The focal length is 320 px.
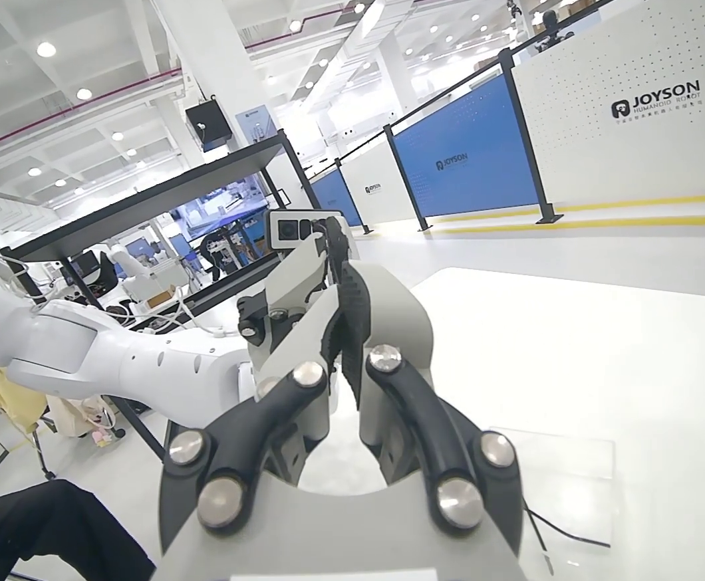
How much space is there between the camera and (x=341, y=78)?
488.3 cm

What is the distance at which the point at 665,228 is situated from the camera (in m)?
1.314

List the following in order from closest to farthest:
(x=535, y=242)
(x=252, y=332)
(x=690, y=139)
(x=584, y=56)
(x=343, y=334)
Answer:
(x=343, y=334) < (x=252, y=332) < (x=690, y=139) < (x=584, y=56) < (x=535, y=242)

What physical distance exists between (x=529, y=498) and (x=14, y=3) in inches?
168.45

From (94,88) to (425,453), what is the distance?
513.4cm

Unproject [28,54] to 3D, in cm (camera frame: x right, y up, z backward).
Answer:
(-312.9, 224.3, -265.1)

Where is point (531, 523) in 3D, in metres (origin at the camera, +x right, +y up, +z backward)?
(0.134, -0.177, -0.249)

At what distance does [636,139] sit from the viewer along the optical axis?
1.190 metres

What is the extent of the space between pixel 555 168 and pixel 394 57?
14.684 feet

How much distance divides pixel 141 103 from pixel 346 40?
3183 mm

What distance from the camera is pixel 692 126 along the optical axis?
3.382 ft

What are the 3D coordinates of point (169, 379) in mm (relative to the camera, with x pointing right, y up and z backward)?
(-185, -90, -327)

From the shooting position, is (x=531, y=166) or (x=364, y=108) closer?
(x=531, y=166)

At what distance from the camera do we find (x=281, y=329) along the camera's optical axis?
0.177 metres

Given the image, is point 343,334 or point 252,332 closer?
point 343,334

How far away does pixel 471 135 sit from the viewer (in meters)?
1.747

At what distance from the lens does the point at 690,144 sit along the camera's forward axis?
3.491 feet

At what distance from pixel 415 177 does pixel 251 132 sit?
58.24 inches

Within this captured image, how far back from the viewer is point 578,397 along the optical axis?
0.315 m

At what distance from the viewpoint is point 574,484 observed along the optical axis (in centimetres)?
25.6

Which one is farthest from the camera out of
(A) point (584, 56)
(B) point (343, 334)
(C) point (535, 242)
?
(C) point (535, 242)

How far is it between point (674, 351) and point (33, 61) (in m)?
4.838

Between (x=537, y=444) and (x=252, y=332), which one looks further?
(x=537, y=444)
